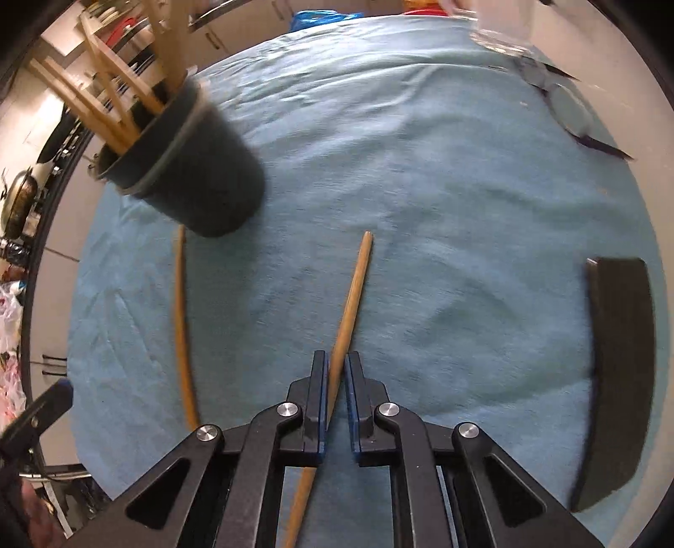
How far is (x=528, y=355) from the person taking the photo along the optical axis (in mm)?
102

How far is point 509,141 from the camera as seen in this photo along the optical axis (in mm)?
128

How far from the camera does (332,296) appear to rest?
139mm

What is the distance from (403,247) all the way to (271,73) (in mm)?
272

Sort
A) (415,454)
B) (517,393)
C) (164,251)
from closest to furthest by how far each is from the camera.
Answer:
1. (415,454)
2. (517,393)
3. (164,251)

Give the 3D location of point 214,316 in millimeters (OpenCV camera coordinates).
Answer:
(-78, 16, 158)

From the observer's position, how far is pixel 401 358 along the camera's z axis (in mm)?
122

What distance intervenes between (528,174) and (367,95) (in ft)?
0.459

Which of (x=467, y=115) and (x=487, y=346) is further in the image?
(x=467, y=115)

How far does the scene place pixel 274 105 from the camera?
7.73 inches

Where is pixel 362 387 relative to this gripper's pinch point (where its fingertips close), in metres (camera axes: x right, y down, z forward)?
(0.010, -0.001, -0.037)

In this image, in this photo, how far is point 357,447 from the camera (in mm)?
66

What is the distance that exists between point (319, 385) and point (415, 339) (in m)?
0.056

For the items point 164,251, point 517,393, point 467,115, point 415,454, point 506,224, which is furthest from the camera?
point 164,251

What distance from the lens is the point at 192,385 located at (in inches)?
5.91

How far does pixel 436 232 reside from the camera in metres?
0.131

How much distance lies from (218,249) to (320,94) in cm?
16.3

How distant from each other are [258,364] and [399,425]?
0.317 feet

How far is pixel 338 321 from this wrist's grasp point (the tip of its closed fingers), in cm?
2.2

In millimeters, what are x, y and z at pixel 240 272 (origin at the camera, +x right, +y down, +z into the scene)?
(-59, -13, 159)

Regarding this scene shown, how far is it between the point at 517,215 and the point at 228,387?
20.3 centimetres

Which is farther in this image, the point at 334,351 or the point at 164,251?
the point at 164,251

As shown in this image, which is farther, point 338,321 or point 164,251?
point 164,251

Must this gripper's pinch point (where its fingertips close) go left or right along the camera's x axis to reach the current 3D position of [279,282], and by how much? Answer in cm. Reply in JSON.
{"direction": "left", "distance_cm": 3.2}

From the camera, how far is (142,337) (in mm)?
176

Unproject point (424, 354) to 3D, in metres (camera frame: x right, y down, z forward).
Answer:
(0.045, 0.031, 0.119)

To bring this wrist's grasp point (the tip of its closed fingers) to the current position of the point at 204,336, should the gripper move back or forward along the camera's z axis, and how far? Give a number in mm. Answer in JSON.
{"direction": "forward", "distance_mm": 27}
